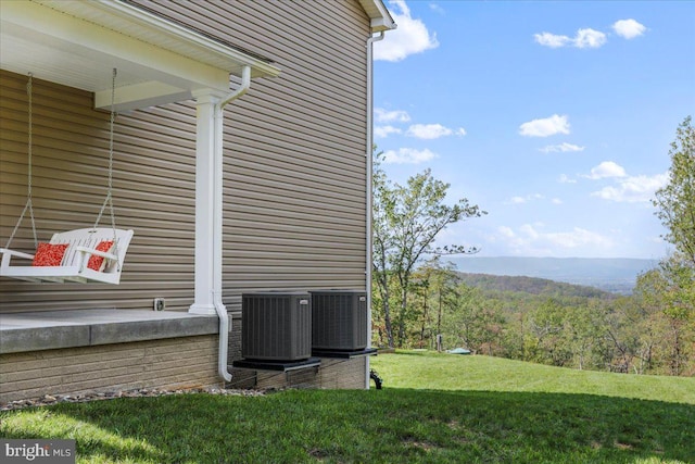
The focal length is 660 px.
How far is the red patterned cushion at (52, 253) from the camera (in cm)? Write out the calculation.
Edge pixels: (32, 265), (69, 245)
Actual size ≈ 34.3 cm
Size in the image = √((69 − 32)² + (265 − 245)²) = 42 px
Depth = focal length × actual size / size in the image = 660 × 34.3 / 42 = 539.0 cm
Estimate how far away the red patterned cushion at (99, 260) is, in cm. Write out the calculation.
Edge pixels: (107, 240), (93, 270)
Actual size ≈ 26.8 cm
Size in the image = √((107 − 93)² + (270 − 240)²) = 33 px
Depth = focal length × actual size / size in the image = 660 × 26.8 / 33 = 536.0 cm
